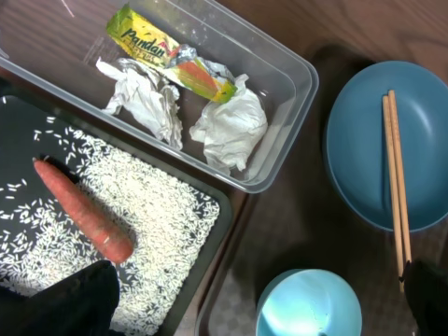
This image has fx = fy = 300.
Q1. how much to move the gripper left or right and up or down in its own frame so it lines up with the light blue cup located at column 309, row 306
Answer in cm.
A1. right by 6 centimeters, down by 23 centimeters

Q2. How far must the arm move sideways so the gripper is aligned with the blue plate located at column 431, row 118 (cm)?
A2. right by 23 centimeters

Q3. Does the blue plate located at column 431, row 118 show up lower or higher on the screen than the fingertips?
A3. higher

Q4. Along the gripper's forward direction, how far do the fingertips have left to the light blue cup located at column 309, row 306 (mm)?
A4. 178 millimeters

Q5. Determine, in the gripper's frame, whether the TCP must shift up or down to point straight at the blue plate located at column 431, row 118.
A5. down

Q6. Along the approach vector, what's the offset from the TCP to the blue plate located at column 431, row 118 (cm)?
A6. 32 centimeters

